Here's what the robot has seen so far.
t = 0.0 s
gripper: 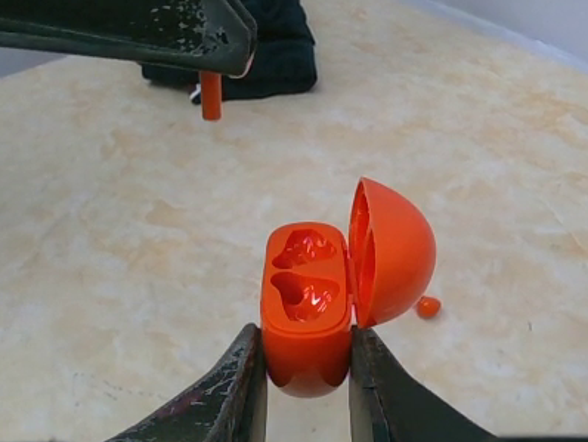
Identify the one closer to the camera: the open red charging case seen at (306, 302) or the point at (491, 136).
The open red charging case seen at (306, 302)
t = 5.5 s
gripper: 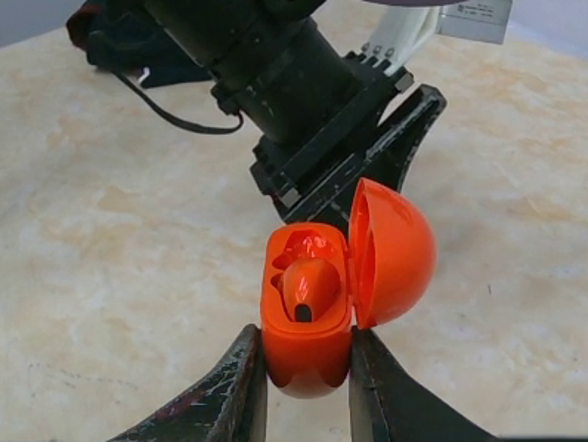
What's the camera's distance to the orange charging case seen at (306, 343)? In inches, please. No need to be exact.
5in
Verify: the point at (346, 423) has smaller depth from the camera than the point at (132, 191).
Yes
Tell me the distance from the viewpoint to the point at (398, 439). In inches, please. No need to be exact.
3in
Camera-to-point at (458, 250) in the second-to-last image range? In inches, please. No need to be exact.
16in
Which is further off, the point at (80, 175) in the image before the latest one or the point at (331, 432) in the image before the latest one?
The point at (80, 175) in the image before the latest one
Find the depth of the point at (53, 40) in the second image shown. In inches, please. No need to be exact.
26in
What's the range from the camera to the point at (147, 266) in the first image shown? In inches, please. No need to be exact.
16in
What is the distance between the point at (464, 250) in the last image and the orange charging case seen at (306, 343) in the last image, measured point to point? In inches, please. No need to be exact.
12in
